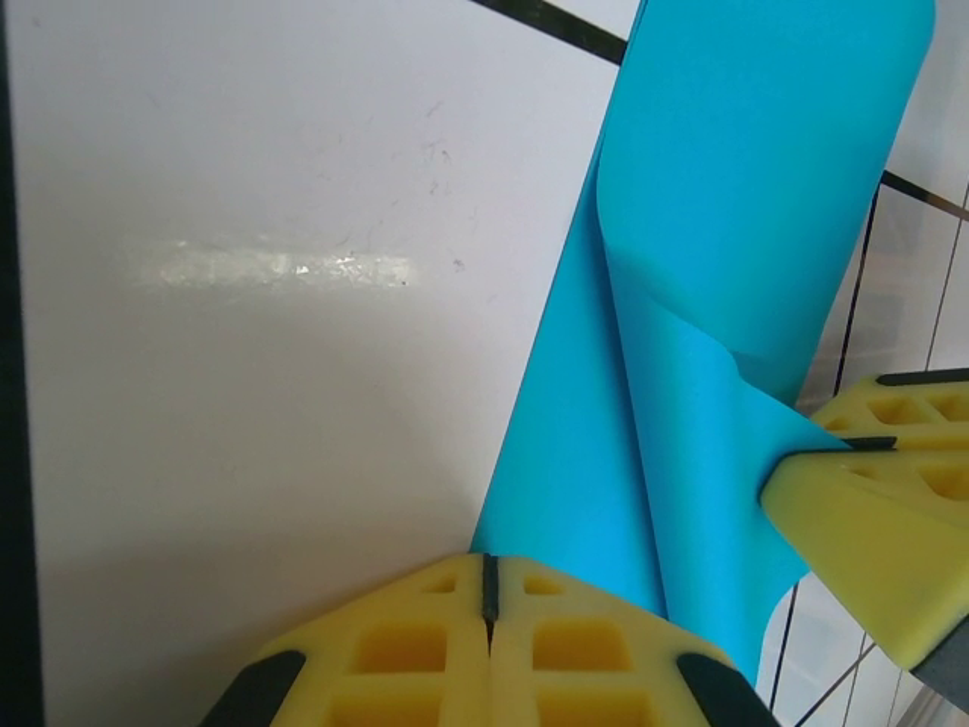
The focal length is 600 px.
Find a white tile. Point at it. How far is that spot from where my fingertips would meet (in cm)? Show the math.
Where the fingertips would meet: pixel (490, 585), depth: about 9.4 cm
White tile: pixel (297, 208), depth: about 6.4 cm
Forward = object depth - fingertip depth = 6.4 - 9.4 = -3.0 cm
Right of the fingertips: about -2.1 cm
Down from the fingertips: about -5.1 cm
Distance = sqrt(forward^2 + right^2 + down^2) = sqrt((-3.0)^2 + (-2.1)^2 + (-5.1)^2) = 6.3 cm
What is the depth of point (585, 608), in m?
0.07
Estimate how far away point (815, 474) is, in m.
0.12
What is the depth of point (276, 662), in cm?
6.2
